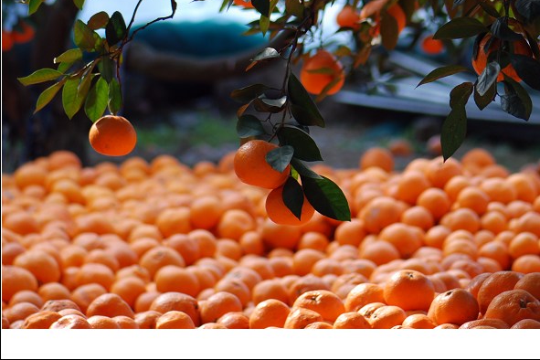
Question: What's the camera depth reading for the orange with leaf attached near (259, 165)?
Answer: The orange with leaf attached near (259, 165) sits about 1.34 meters away.

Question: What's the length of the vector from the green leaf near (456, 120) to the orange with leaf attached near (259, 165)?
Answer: Somewhere around 0.24 meters.

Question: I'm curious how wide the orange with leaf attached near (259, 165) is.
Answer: 0.07 meters wide.

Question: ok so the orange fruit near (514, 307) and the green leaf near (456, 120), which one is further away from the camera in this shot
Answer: The orange fruit sits farther back.

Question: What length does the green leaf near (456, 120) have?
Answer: close to 0.09 meters

